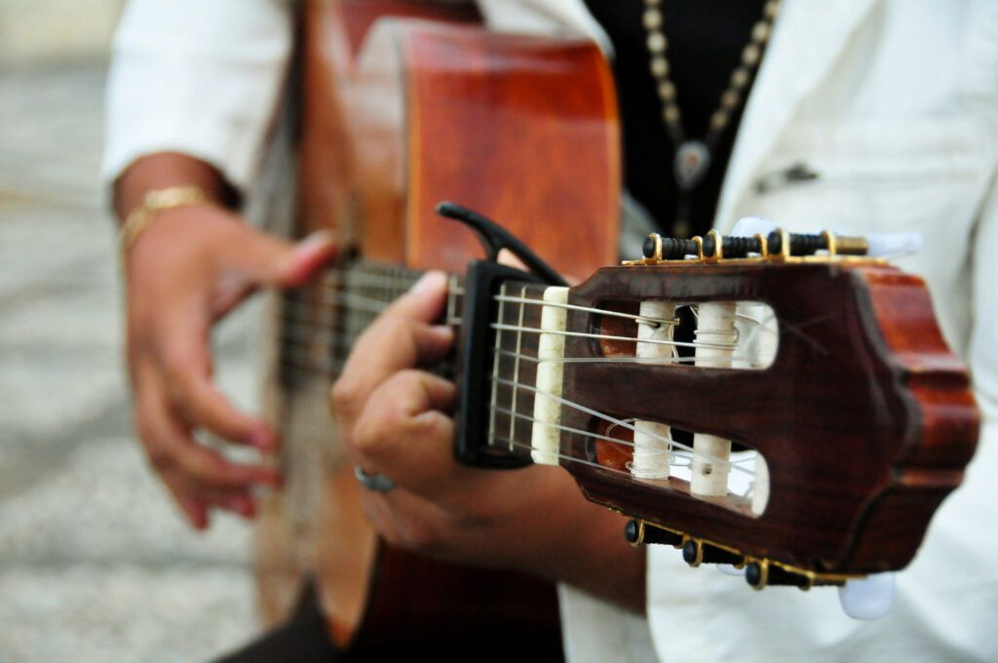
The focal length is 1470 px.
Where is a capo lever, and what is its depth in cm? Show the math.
Pixel: (500, 241)
Edge pixels: (441, 203), (567, 285)
Span in pixels = sqrt((567 - 441)^2 + (285 - 203)^2) = 150 px
Actual span ≈ 5.6 cm
Distance = focal length * actual span / span in pixels = 1470 * 5.6 / 150 = 54.9 cm
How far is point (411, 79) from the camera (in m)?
0.733
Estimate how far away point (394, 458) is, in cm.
56.2
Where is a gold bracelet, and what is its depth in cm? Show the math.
Pixel: (151, 212)
Edge pixels: (118, 243), (194, 185)
Span in pixels = sqrt((194 - 118)^2 + (243 - 185)^2) = 96 px
Actual span ≈ 5.9 cm
Distance = focal length * actual span / span in pixels = 1470 * 5.9 / 96 = 90.3 cm
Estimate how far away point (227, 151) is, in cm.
95.4
